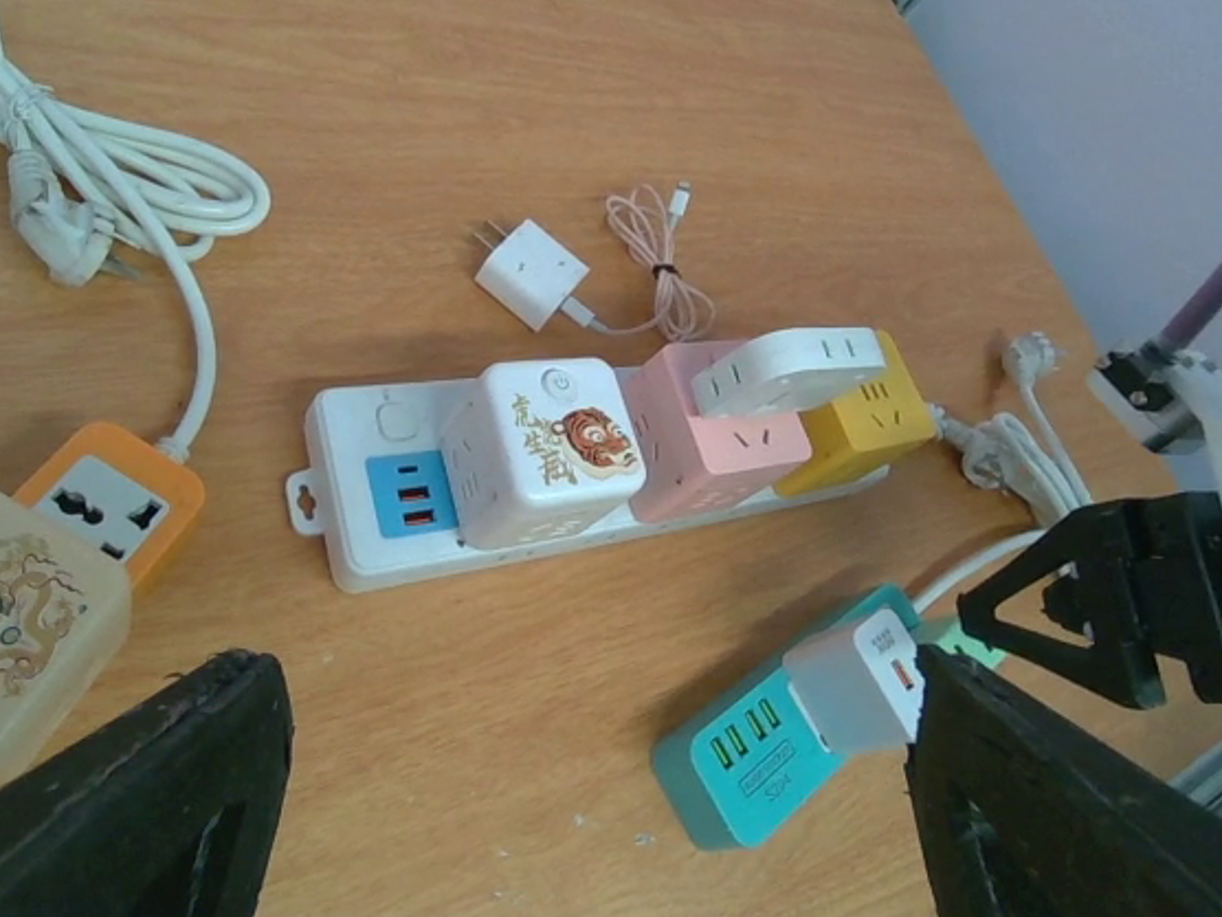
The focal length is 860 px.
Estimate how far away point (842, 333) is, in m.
0.319
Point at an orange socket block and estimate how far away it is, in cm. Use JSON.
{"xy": [104, 502], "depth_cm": 28.8}
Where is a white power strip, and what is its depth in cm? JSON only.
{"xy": [383, 546], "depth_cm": 32.5}
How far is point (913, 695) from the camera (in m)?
0.341
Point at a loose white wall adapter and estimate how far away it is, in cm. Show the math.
Pixel: (528, 271)
Edge pixels: (498, 246), (565, 302)
Size in pixels = √((565 - 498)² + (302 - 246)²) = 87 px
Physical size ≈ 4.3 cm
Distance from the camera = focal length · physical size / size in pixels = 860 · 4.3 / 87 = 42.5 cm
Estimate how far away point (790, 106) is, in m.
0.651
